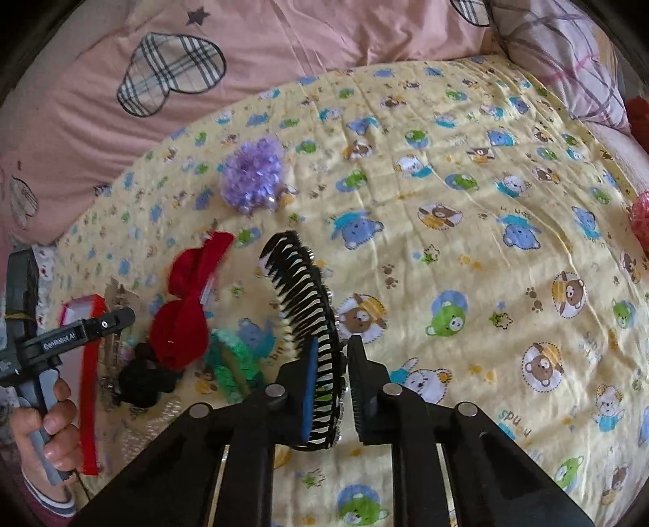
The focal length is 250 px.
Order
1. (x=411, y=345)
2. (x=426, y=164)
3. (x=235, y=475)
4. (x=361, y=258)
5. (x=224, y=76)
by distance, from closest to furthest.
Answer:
(x=235, y=475) < (x=411, y=345) < (x=361, y=258) < (x=426, y=164) < (x=224, y=76)

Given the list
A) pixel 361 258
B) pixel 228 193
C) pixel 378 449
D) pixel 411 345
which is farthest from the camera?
pixel 228 193

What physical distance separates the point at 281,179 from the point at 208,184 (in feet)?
0.39

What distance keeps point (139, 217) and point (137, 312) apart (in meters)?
0.17

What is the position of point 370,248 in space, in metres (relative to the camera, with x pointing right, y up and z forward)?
(0.027, 0.019, 0.164)

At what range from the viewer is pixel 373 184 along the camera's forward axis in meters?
0.19

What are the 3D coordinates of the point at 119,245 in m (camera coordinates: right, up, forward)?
(-0.363, 0.056, 0.315)

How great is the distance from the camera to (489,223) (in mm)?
146

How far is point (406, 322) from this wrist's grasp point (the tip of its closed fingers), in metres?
0.04

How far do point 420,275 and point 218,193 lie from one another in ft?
0.78

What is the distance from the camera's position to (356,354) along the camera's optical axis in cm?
10.0

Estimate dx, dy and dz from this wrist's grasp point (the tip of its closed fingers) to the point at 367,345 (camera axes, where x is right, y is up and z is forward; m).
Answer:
(0.021, -0.003, 0.010)

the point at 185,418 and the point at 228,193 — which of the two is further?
the point at 228,193

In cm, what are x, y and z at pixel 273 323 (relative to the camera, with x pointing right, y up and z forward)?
(-3.7, -3.1, 16.3)

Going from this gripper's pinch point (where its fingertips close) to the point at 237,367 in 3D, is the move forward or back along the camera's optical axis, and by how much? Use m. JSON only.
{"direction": "forward", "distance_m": 0.023}

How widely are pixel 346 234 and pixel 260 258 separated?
6.8 cm

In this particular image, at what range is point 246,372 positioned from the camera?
0.489 feet

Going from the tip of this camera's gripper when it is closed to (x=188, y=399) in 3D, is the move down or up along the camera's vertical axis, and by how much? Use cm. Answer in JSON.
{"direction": "down", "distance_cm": 5.9}

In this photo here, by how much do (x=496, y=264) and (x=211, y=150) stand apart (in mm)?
366

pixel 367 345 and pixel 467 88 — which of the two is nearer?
pixel 367 345

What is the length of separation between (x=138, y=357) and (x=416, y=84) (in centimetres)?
45.2

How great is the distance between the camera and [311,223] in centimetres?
19.0

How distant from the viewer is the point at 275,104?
0.30m

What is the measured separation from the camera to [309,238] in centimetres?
18.3

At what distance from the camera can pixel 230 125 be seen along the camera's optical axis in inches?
12.07

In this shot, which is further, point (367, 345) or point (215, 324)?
point (215, 324)

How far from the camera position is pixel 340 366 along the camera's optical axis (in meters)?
0.11
